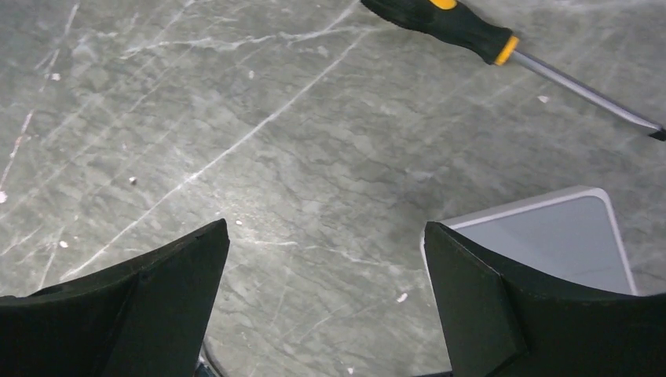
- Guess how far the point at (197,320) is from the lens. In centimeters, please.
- ~11.7 cm
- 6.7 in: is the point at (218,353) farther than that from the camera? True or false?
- true
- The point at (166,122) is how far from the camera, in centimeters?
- ~26.1 cm
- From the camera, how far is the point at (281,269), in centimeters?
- ~25.0 cm
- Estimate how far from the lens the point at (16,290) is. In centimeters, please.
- ~31.2 cm
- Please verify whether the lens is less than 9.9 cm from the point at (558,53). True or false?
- false
